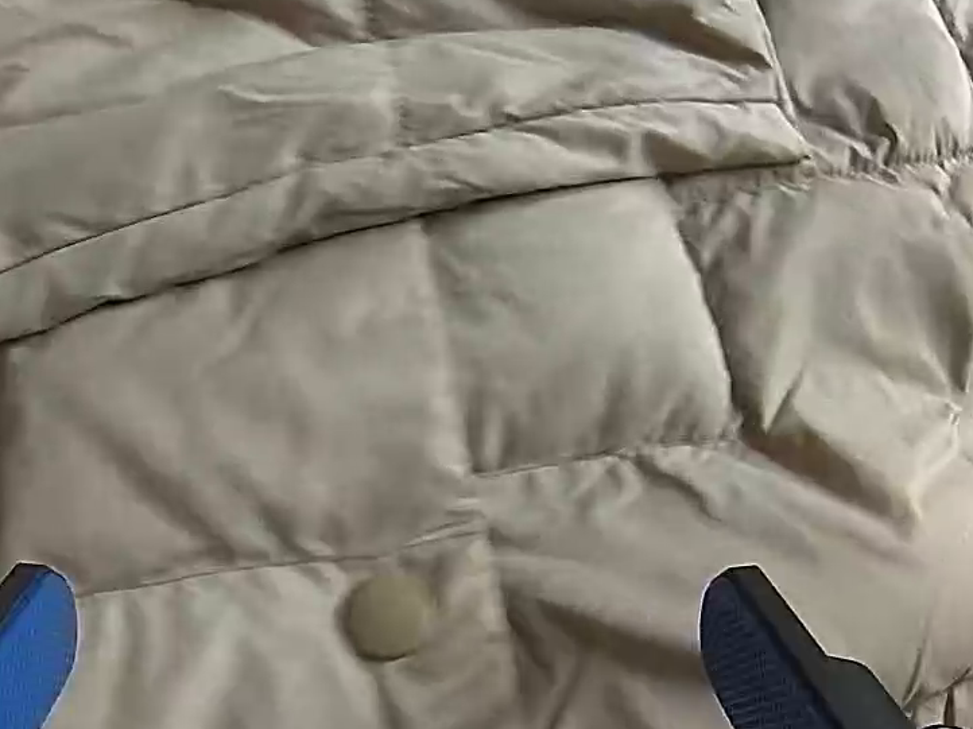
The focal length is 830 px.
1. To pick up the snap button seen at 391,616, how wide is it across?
17 mm.
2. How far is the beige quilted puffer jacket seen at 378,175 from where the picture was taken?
159 mm.
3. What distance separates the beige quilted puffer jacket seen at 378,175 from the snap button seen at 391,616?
82 mm.
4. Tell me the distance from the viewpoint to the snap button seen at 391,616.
139 mm.
